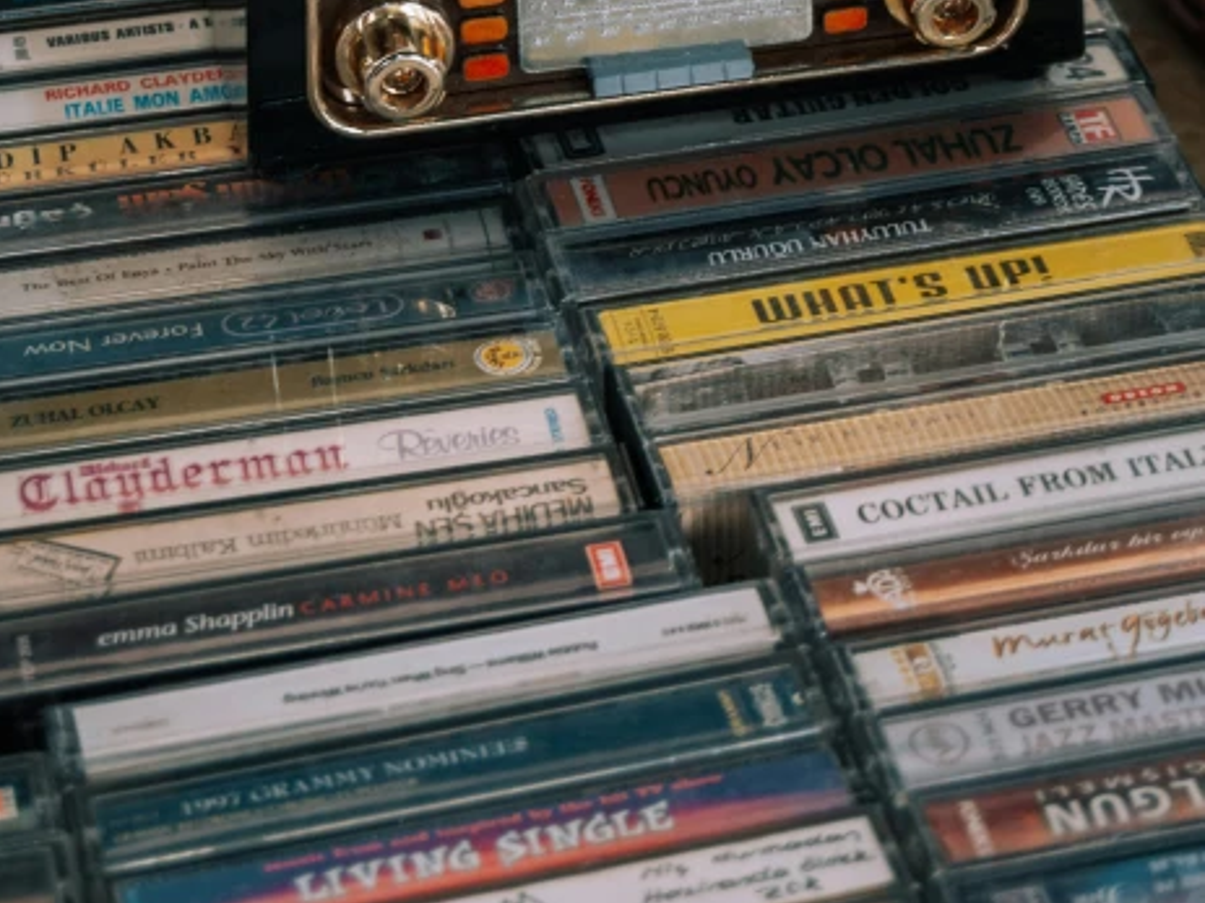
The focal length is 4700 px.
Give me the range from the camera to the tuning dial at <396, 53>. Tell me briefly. 72 cm or so.
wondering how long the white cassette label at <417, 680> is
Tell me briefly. 10 cm end to end.
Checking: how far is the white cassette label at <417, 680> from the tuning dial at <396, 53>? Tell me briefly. About 10 cm.
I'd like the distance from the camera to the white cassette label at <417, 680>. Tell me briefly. Depth: 67 cm.
